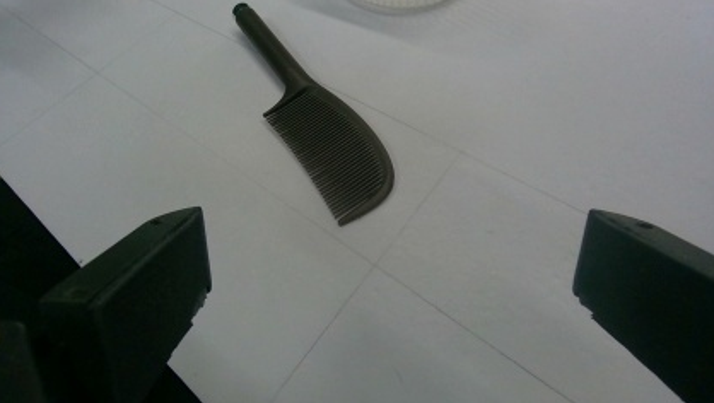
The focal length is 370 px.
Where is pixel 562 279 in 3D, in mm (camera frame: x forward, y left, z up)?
(194, -108, -41)

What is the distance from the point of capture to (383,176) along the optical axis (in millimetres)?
232

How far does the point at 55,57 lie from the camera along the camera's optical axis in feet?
1.12

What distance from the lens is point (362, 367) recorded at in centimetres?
18.6

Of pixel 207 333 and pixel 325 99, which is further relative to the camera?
pixel 325 99

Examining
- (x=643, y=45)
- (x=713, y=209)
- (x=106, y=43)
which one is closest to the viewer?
(x=713, y=209)

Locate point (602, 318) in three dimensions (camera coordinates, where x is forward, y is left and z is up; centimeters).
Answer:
(8.5, -5.7, -2.7)

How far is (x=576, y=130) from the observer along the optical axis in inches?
9.24

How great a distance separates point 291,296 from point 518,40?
246mm

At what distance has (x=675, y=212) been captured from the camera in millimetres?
203

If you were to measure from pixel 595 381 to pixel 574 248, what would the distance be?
0.07 m

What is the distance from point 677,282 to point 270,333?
17.8 cm

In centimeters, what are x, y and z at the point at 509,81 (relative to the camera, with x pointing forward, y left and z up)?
(26.0, -10.8, 8.5)

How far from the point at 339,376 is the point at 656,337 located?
0.15m

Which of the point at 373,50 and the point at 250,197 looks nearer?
the point at 250,197

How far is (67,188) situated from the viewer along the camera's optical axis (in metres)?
0.27

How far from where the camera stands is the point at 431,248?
0.692 ft

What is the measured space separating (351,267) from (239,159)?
4.42 inches

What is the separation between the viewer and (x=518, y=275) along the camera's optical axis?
198 mm

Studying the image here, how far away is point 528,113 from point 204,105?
0.24m

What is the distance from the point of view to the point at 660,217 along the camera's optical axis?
0.20 metres

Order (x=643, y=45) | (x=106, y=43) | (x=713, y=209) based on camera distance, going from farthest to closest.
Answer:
(x=106, y=43)
(x=643, y=45)
(x=713, y=209)

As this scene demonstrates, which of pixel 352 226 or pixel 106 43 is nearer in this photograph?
pixel 352 226
